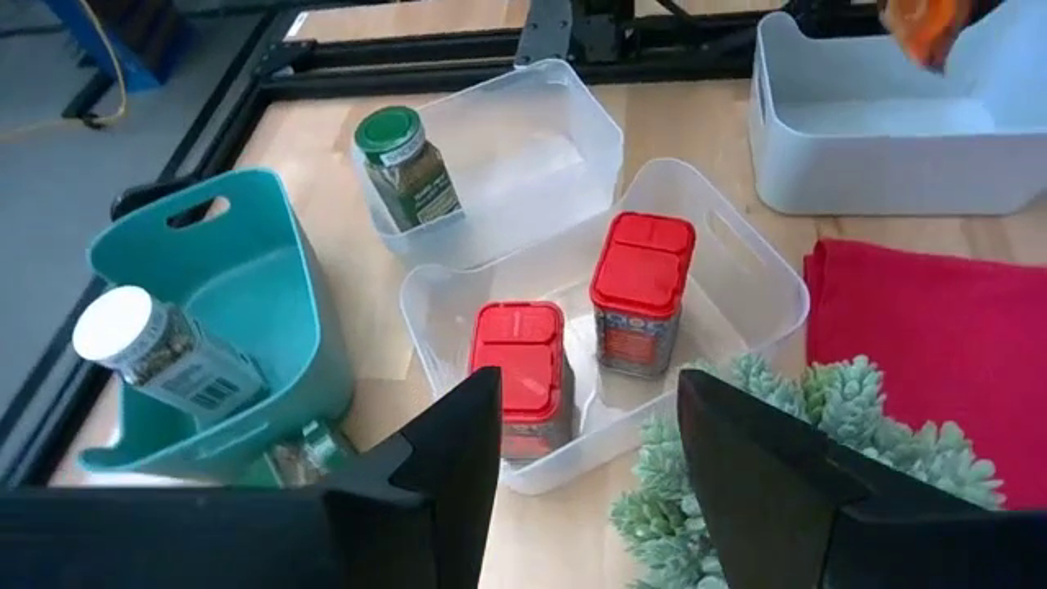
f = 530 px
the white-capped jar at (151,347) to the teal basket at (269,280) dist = 5.7 in
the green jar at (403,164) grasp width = 2.0 in
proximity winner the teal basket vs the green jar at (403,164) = The green jar
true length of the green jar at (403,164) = 3.2 in
